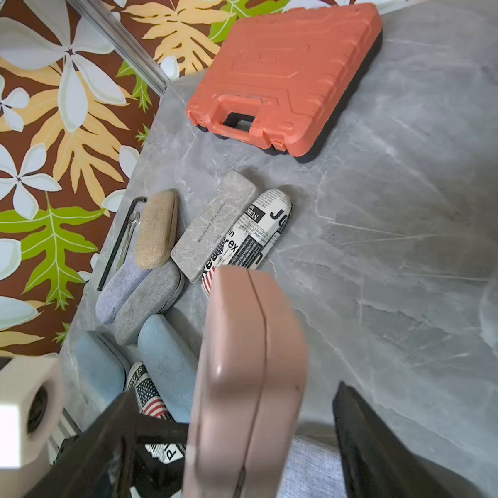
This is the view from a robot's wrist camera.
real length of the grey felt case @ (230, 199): 0.157 m
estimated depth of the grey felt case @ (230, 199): 0.401 m
